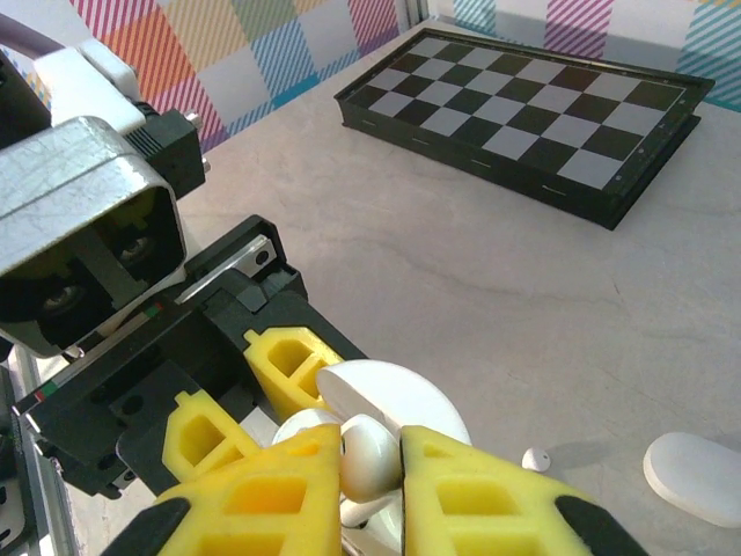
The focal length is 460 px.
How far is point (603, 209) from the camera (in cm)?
39.0
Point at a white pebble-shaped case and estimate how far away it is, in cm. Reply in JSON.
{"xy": [695, 475], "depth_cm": 25.7}
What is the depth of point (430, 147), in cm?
49.8
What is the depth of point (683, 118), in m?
0.407
